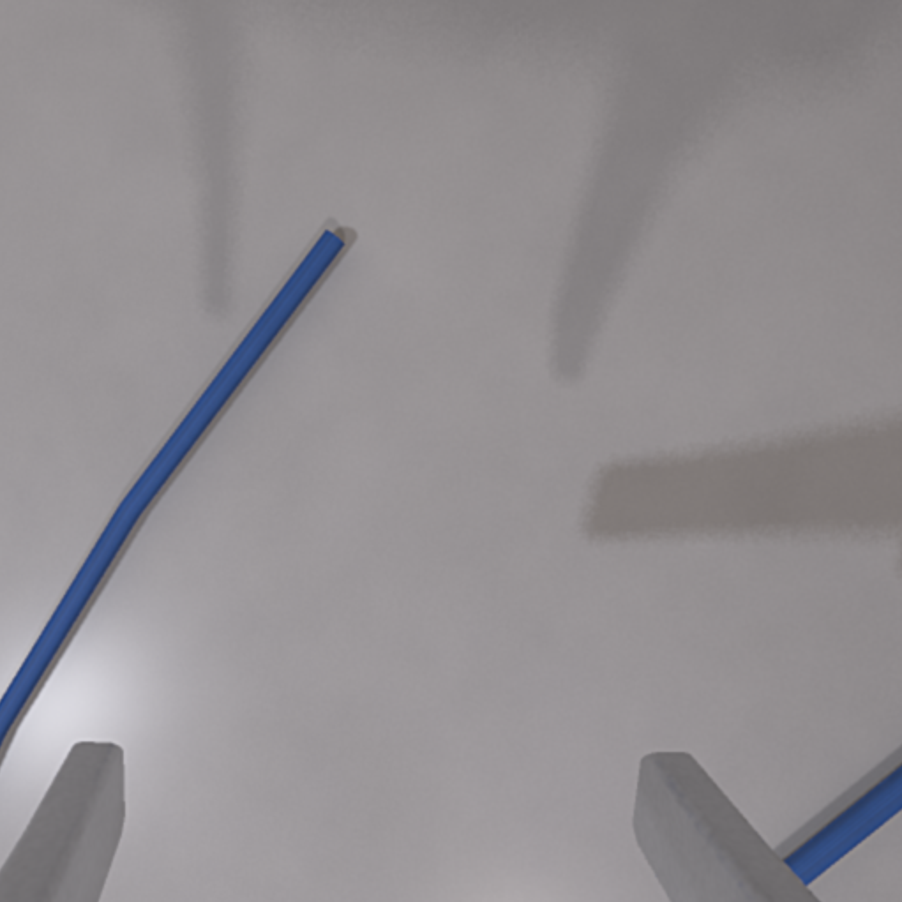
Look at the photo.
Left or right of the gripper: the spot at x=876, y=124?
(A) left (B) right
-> B
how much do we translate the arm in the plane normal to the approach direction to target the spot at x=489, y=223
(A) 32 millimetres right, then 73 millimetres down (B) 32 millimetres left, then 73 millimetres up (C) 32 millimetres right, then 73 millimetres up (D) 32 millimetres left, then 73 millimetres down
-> C
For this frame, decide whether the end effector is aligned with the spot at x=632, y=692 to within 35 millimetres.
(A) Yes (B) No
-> B
